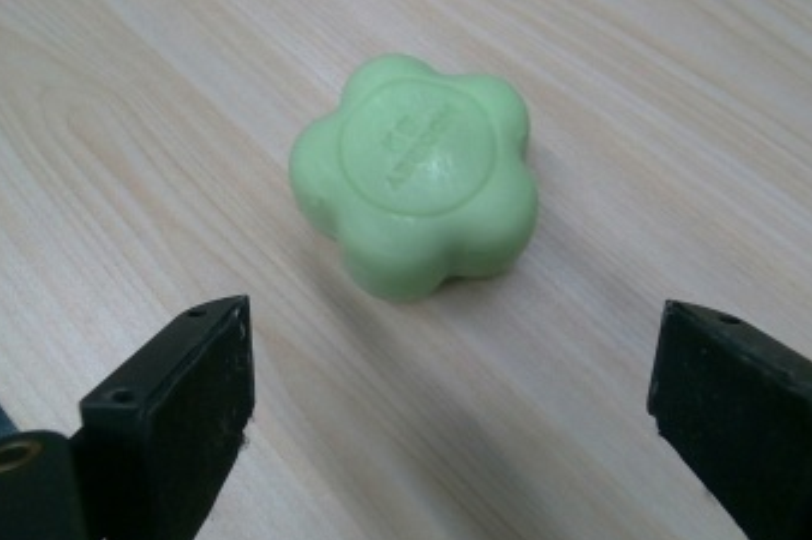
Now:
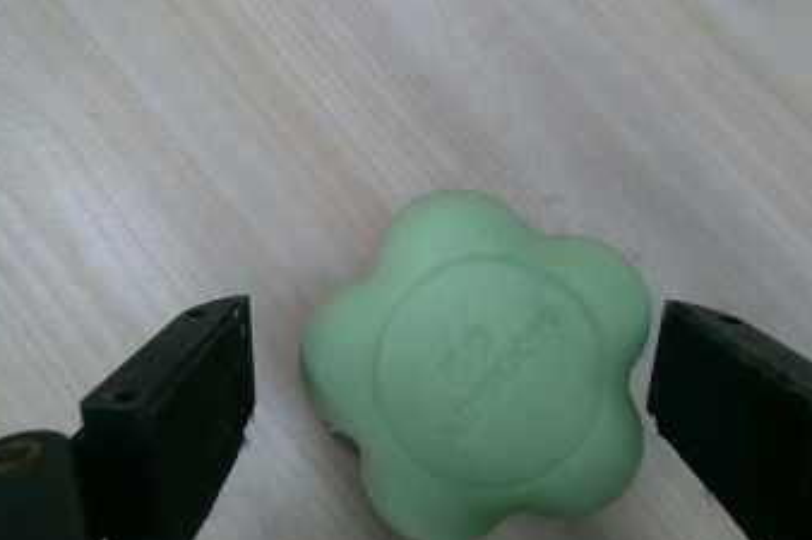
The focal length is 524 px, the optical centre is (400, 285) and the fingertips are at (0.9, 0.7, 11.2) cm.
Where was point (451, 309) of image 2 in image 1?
[387, 110]
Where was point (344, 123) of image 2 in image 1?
[317, 71]
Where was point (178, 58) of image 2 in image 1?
[201, 45]
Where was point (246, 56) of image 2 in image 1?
[247, 39]
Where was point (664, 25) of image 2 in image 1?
out of view
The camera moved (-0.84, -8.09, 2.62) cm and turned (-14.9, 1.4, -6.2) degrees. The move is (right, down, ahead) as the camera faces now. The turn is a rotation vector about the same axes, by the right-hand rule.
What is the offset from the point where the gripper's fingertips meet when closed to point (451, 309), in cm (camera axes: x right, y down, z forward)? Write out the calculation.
Same point in image 1: (387, 110)
Lens distortion: small
Corrected for the turn = (387, 110) rotated by (14.9, -1.4, 6.2) degrees = (401, -61)
Parallax in y = -61 − 309 = -370 px
Pixels from centre = -61 − 285 = -346 px
Depth = (focal length × move down − pixels from centre × move ahead) ÷ parallax = (524 × (-8.09) − (-346) × 2.62) ÷ (-370) = (-4239.16 − (-906.52)) ÷ (-370) = -3332.64 ÷ (-370) = 9.0 cm
Right of the camera = (x − centre x) × depth ÷ focal length = (451 − 400) × 9.0 ÷ 524 = 0.9 cm
Down from the camera = (y − centre y) × depth ÷ focal length = (309 − 285) × 9.0 ÷ 524 = 0.4 cm
From the fingertips = (right, down, depth) − fingertips = (0.9, 0.4, 9.0) − (0.9, 0.7, 11.2) = (0.0, -0.3, -2.2) cm
Between the fingers? yes
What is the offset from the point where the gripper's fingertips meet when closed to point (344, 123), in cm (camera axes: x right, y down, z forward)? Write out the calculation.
Same point in image 1: (317, 71)
Lens distortion: small
Corrected for the turn = (317, 71) rotated by (14.9, -1.4, 6.2) degrees = (325, -123)
Parallax in y = -123 − 123 = -246 px
Pixels from centre = -123 − 285 = -408 px
Depth = (focal length × move down − pixels from centre × move ahead) ÷ parallax = (524 × (-8.09) − (-408) × 2.62) ÷ (-246) = (-4239.16 − (-1068.96)) ÷ (-246) = -3170.2 ÷ (-246) = 12.9 cm
Right of the camera = (x − centre x) × depth ÷ focal length = (344 − 400) × 12.9 ÷ 524 = -1.4 cm
Down from the camera = (y − centre y) × depth ÷ focal length = (123 − 285) × 12.9 ÷ 524 = -4.0 cm
From the fingertips = (right, down, depth) − fingertips = (-1.4, -4.0, 12.9) − (0.9, 0.7, 11.2) = (-2.3, -4.7, 1.7) cm
Between the fingers? no
